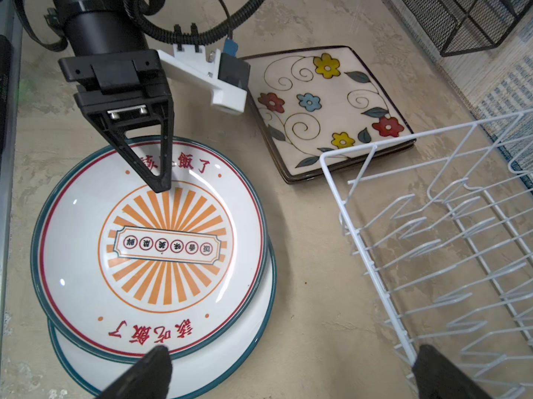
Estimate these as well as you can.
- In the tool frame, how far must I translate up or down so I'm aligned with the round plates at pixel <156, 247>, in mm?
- Shift 57mm down.
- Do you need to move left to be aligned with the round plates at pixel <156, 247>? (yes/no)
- yes
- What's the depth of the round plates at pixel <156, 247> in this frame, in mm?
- Estimated at 272mm.
